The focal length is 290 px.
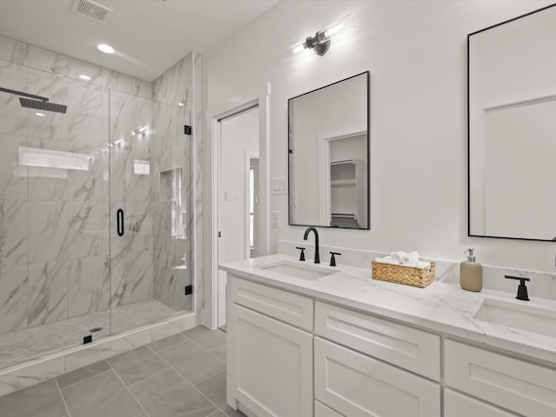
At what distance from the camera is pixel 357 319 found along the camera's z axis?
1.11 meters

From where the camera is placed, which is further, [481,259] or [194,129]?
[194,129]

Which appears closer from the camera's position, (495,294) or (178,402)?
(495,294)

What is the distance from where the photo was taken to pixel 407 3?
1.53 metres

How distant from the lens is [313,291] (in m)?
1.25

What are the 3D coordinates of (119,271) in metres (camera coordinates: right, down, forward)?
(-1.67, 0.67, 3.08)

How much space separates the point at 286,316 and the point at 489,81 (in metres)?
1.40

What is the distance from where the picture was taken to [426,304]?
3.46 feet

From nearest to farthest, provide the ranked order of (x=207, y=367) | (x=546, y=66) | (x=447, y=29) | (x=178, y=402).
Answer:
(x=546, y=66) < (x=447, y=29) < (x=178, y=402) < (x=207, y=367)

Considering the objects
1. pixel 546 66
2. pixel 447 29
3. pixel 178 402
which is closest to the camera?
pixel 546 66

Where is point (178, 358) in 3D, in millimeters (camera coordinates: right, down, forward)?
(-808, 1221, 2353)

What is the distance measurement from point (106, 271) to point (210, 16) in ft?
8.30

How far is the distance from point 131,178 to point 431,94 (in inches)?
111

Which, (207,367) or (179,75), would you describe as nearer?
(207,367)

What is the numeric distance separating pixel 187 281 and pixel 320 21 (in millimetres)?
2655

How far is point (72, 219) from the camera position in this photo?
2848 millimetres

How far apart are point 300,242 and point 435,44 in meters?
1.40

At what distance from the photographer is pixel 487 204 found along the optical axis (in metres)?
1.27

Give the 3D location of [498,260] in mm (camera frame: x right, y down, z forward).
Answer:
(966, 227, 1252)

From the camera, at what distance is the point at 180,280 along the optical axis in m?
3.16

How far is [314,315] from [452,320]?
0.55 metres

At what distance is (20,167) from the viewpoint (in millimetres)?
2537

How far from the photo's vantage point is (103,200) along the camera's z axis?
2892 millimetres
